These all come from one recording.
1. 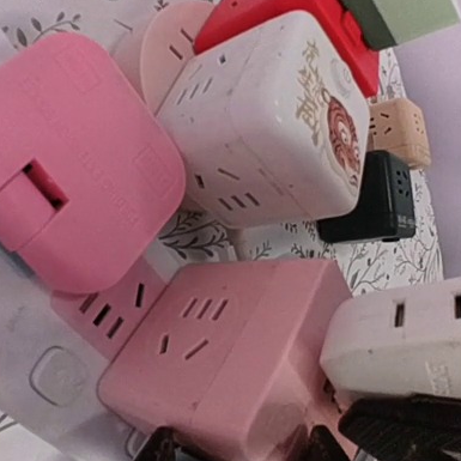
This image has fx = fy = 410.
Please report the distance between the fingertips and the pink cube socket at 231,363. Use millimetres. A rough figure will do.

23

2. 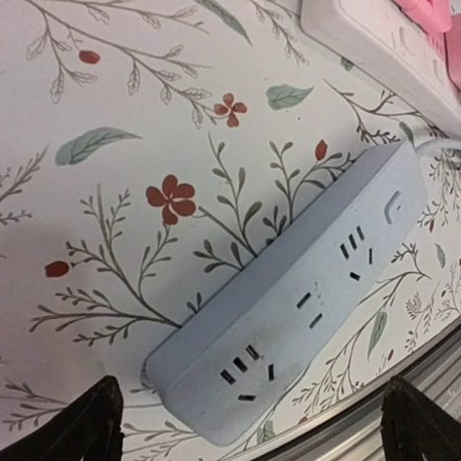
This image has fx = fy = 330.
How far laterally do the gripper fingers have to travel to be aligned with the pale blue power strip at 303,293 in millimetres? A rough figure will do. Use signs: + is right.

20

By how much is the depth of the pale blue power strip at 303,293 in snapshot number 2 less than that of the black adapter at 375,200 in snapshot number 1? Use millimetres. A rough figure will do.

130

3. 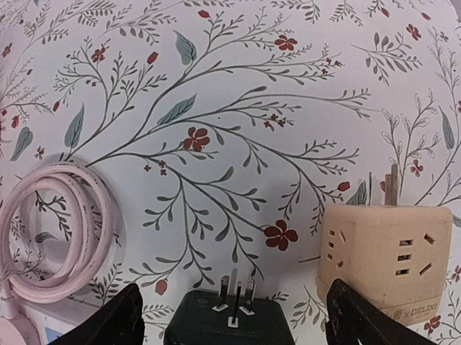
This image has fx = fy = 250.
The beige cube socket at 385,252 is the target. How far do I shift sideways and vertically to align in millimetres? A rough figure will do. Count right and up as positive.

[61, 23]

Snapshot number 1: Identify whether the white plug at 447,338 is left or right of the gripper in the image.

right

